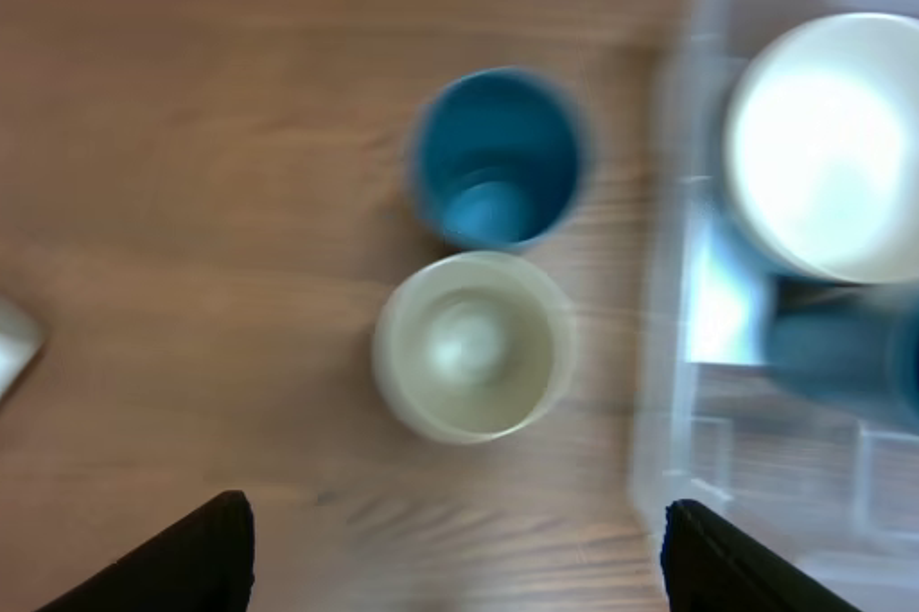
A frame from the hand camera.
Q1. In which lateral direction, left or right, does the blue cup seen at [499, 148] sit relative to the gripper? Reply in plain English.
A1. To reach the blue cup seen at [499, 148], the hand has to go right.

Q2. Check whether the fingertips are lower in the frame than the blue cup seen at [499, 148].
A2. Yes.

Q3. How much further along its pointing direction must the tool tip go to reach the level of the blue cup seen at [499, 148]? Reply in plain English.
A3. Looking down the gripper's axis, the fingertips are behind the blue cup seen at [499, 148] by 32.6 centimetres.

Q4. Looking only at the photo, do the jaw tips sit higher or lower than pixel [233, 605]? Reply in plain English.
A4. In the photo, the jaw tips appear higher than pixel [233, 605].

